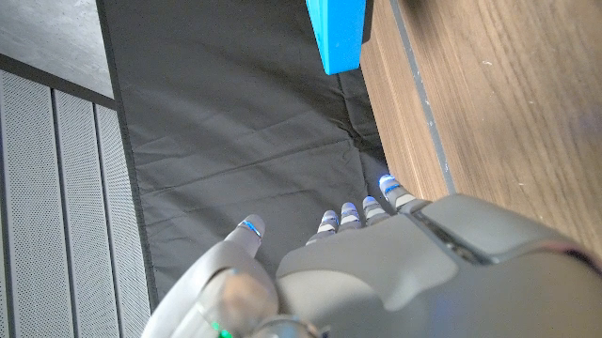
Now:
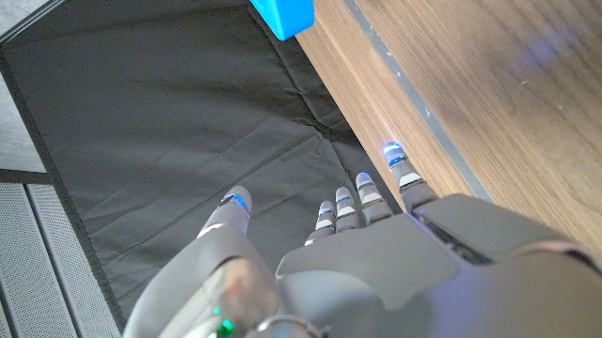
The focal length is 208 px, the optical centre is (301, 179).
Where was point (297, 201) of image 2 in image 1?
[313, 195]
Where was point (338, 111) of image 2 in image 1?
[374, 124]
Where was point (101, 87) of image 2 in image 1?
[170, 41]
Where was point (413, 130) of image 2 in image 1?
[431, 175]
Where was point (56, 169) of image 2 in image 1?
[123, 103]
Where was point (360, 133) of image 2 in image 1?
[389, 155]
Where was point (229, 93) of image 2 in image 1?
[277, 77]
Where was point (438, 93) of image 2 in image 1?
[458, 156]
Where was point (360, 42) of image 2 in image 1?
[406, 78]
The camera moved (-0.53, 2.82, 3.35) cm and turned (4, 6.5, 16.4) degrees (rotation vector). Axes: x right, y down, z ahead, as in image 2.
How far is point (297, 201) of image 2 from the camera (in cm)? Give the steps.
In image 1: (313, 195)
Lens distortion: small
With the camera's turn undone = (313, 195) rotated by (-4, -6.5, -16.4) degrees = (296, 209)
Parallax in y = 209 - 201 = 8 px, too small to triangulate
Estimated depth ≈ 55.6 cm
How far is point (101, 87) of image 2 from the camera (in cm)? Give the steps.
In image 1: (170, 41)
Lens distortion: small, but non-square pixels can throw off triangulation
Estimated depth ≈ 62.9 cm
